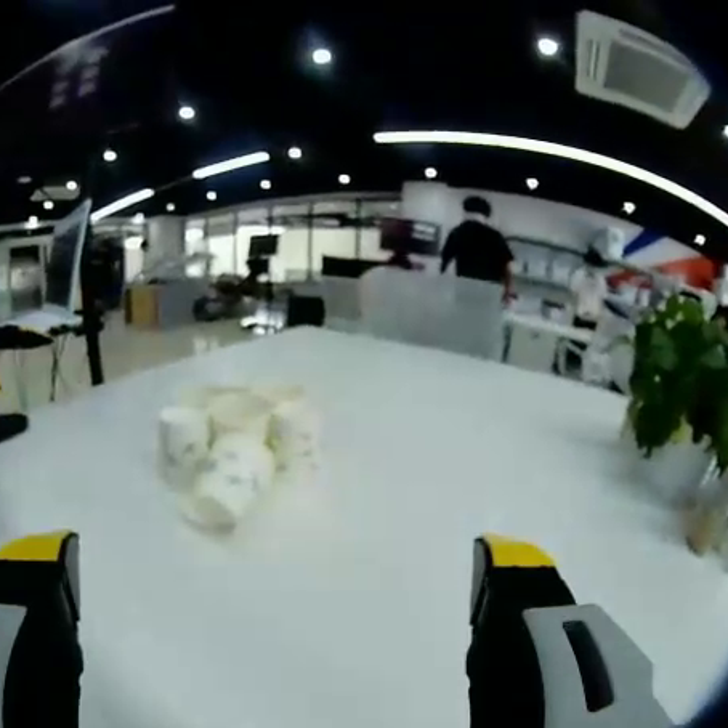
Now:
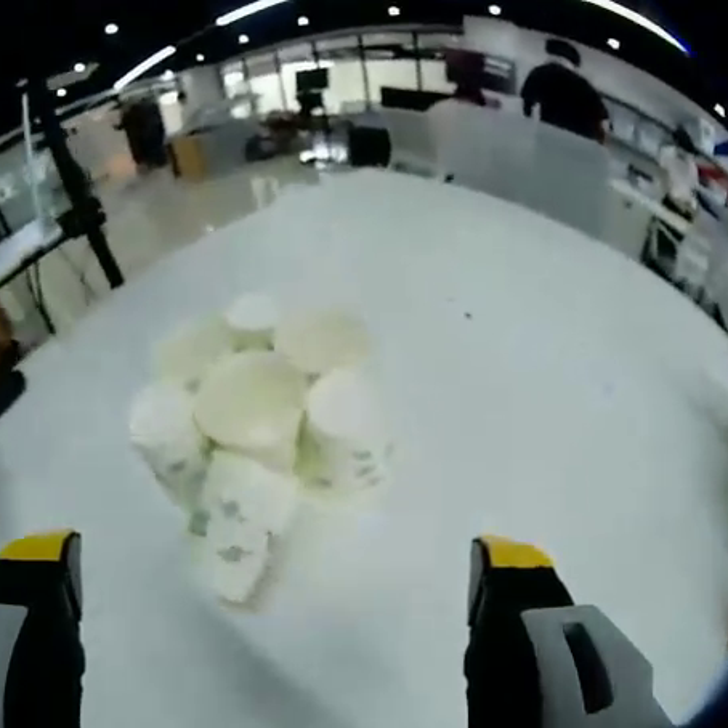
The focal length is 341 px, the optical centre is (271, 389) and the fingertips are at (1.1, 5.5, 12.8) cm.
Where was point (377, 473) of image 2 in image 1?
[316, 460]
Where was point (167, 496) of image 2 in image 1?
[169, 488]
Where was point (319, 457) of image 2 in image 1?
[281, 443]
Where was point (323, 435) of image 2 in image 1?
[285, 423]
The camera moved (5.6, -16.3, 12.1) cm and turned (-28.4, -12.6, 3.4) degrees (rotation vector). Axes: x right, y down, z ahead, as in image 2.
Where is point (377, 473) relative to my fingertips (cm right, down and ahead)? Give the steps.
Match in image 1: (316, 460)
Lens distortion: small
Without the rotation = (316, 460) rotated by (28.4, 12.6, -3.4) degrees = (399, 280)
Parallax in y = 280 - 473 = -193 px
Pixels from centre = 280 - 389 = -109 px
Depth = (focal length × move down - pixels from centre × move ahead) / parallax = (341 × (-16.3) - (-109) × 12.1) / (-193) = (-5558.3 - (-1318.9)) / (-193) = -4239.4 / (-193) = 22.0 cm
Right of the camera ≈ 7.3 cm
Down from the camera ≈ 5.8 cm
Offset = (right, down, depth) - fingertips = (7.3, 5.8, 22.0) - (1.1, 5.5, 12.8) = (6.2, 0.3, 9.2) cm
Between the fingers? no
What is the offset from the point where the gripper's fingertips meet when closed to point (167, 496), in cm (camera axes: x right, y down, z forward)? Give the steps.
Match in image 1: (169, 488)
Lens distortion: small
Without the rotation = (169, 488) rotated by (28.4, 12.6, -3.4) degrees = (250, 318)
Parallax in y = 318 - 496 = -178 px
Pixels from centre = 318 - 389 = -71 px
Depth = (focal length × move down - pixels from centre × move ahead) / parallax = (341 × (-16.3) - (-71) × 12.1) / (-178) = (-5558.3 - (-859.1)) / (-178) = -4699.2 / (-178) = 26.4 cm
Right of the camera ≈ -8.6 cm
Down from the camera ≈ 8.9 cm
Offset = (right, down, depth) - fingertips = (-8.6, 8.9, 26.4) - (1.1, 5.5, 12.8) = (-9.7, 3.4, 13.6) cm
Between the fingers? no
